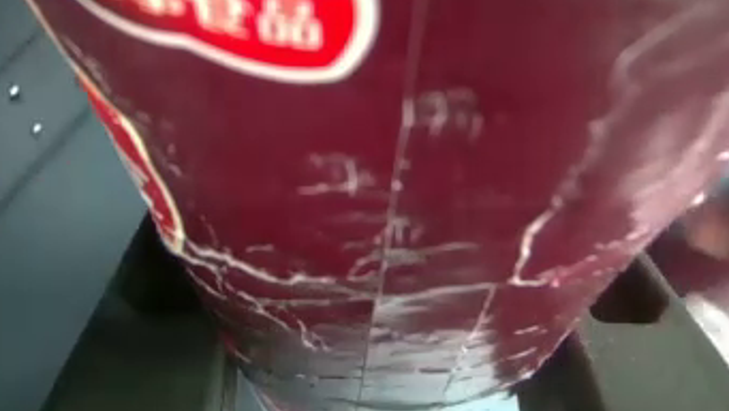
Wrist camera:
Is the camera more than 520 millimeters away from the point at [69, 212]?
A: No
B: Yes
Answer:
A: No
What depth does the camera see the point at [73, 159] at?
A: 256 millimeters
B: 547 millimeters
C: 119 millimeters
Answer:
A: 256 millimeters
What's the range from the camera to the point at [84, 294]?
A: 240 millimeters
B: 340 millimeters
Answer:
A: 240 millimeters
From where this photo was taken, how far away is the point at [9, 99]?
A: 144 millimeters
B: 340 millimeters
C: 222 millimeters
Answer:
C: 222 millimeters
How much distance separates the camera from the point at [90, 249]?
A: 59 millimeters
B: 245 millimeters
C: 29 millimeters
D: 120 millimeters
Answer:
B: 245 millimeters
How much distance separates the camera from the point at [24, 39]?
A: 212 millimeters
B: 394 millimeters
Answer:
A: 212 millimeters
